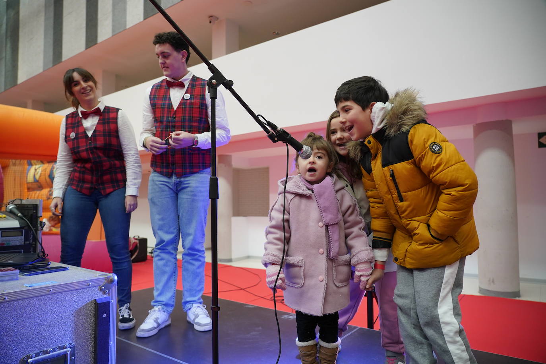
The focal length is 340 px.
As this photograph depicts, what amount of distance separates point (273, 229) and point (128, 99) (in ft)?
16.9

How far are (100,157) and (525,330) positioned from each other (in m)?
2.83

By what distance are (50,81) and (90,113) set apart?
7.29 m

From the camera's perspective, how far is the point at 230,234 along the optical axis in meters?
5.32

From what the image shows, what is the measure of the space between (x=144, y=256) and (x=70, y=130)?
3728 mm

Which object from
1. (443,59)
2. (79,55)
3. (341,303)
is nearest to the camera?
(341,303)

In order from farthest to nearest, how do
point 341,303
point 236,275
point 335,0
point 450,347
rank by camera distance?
point 335,0
point 236,275
point 341,303
point 450,347

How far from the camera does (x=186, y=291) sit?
5.81ft

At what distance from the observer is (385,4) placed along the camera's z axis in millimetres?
3143

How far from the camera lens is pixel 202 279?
179 centimetres

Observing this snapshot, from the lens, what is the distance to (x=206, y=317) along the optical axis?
171cm

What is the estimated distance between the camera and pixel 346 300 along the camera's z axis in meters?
1.26

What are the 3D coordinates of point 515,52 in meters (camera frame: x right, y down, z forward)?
(1.87, -1.00, 2.60)

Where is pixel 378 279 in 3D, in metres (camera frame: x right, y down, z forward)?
(0.38, 0.35, 1.22)

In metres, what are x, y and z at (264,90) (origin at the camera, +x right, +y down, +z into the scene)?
(-0.10, -1.10, 4.02)

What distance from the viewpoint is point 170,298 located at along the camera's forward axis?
1731mm

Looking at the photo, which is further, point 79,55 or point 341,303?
point 79,55

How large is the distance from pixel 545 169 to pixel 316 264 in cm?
384

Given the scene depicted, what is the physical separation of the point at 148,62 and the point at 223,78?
657 cm

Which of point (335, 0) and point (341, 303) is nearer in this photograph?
point (341, 303)

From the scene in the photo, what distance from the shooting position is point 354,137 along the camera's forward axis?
132cm

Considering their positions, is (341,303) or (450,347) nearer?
(450,347)

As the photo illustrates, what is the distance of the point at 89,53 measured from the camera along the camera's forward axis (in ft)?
20.5
